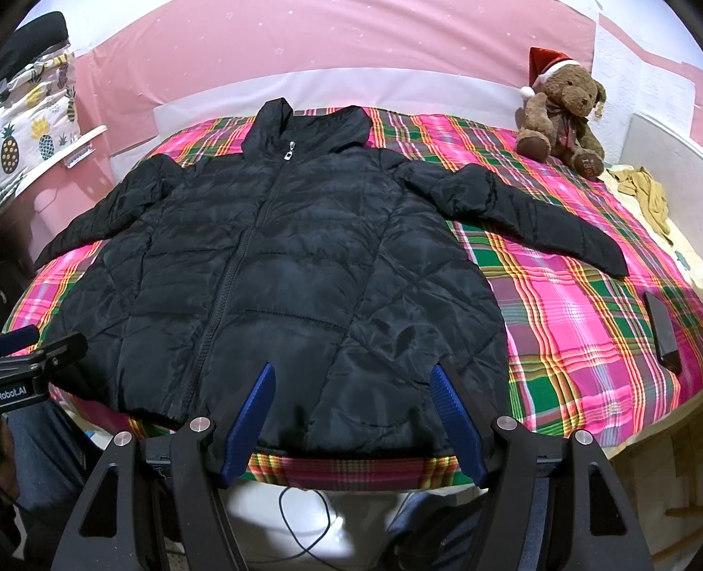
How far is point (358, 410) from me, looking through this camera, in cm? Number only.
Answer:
18.0
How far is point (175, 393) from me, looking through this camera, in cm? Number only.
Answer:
17.0
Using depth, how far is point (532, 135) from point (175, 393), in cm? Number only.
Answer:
93.9
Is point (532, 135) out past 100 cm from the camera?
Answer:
No
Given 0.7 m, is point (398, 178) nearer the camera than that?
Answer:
Yes
